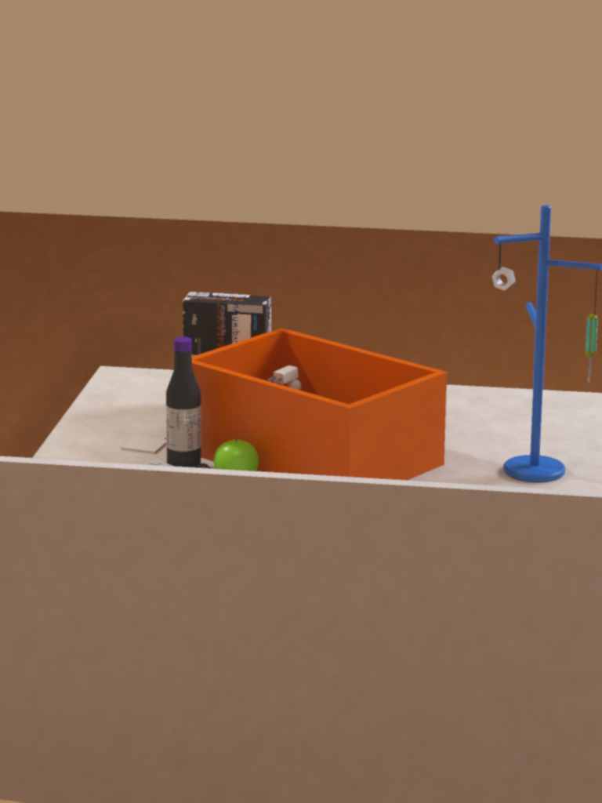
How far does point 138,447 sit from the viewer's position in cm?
405.5

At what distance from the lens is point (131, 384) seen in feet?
14.440

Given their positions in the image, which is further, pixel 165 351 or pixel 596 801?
pixel 165 351

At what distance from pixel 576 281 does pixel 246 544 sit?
4.651 metres

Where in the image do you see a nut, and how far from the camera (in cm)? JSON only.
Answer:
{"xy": [509, 275], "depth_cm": 379.2}

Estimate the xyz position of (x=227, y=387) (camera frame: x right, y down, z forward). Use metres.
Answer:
(-0.126, -0.023, 3.936)

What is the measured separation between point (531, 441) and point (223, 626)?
76.6cm

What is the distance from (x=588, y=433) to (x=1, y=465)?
4.016ft

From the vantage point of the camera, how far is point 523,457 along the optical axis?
3.997m

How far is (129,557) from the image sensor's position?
3.428 m

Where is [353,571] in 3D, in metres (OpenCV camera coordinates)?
(0.077, 0.250, 3.383)

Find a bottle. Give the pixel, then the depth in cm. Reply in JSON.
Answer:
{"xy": [183, 410], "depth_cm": 391.2}

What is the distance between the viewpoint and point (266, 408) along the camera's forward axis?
388.5 centimetres

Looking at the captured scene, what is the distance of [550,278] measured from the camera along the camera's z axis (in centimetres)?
792.2

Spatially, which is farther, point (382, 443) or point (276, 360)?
point (276, 360)

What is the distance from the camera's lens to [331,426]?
3.796 metres

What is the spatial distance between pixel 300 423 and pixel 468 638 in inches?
23.68

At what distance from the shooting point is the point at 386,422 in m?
3.844

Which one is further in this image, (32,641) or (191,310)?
(191,310)
